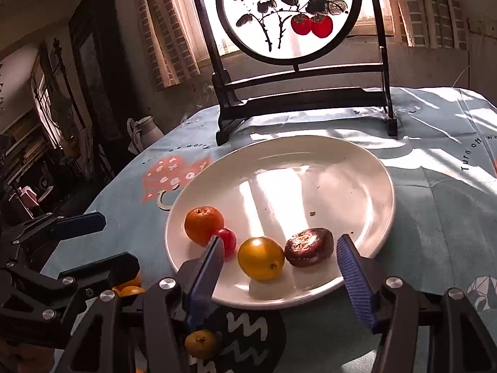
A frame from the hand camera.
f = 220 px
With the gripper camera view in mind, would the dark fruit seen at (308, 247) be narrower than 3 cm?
No.
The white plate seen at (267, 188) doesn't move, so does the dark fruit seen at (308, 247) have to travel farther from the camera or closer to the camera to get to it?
farther
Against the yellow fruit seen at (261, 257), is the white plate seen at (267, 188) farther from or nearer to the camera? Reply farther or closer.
farther
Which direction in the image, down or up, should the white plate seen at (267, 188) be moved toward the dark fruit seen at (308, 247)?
down
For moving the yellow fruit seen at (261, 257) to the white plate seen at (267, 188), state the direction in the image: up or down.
up
